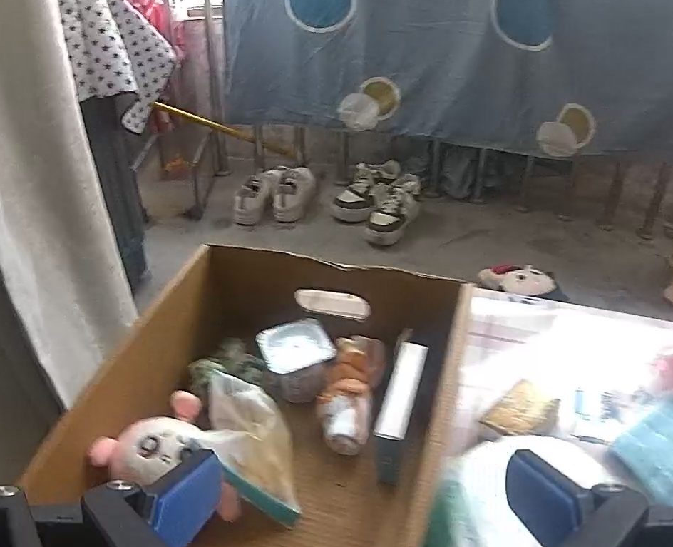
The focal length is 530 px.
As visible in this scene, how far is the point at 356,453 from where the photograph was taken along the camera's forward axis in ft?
1.491

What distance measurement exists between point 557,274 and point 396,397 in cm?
110.0

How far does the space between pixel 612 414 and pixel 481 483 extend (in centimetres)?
25.1

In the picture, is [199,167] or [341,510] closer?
[341,510]

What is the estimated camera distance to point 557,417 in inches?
19.00

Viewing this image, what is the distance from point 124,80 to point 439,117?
2.967 feet

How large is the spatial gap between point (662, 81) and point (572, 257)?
59.0 cm

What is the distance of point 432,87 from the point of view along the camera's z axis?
1442 millimetres

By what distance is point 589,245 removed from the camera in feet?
4.844

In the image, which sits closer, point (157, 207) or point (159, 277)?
point (159, 277)

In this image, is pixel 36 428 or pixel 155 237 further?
pixel 155 237

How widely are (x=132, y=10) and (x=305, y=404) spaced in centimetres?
98.3

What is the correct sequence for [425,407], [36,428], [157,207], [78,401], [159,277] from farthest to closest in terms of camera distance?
[157,207], [159,277], [36,428], [425,407], [78,401]

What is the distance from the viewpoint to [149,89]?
3.823ft

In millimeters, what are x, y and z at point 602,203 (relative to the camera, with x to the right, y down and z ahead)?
(847, -242, 1550)

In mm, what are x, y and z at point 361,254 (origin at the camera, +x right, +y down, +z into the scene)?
(66, -51, 1444)

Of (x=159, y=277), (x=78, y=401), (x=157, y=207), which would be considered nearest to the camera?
(x=78, y=401)

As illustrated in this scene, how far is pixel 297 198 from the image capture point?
61.56 inches

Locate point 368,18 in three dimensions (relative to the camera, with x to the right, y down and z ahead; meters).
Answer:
(0.080, -0.720, 1.374)

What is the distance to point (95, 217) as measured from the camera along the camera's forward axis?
84.1cm

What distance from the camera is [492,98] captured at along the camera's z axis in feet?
4.622

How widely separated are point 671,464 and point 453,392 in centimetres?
24.4

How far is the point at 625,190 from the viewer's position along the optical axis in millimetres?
1501
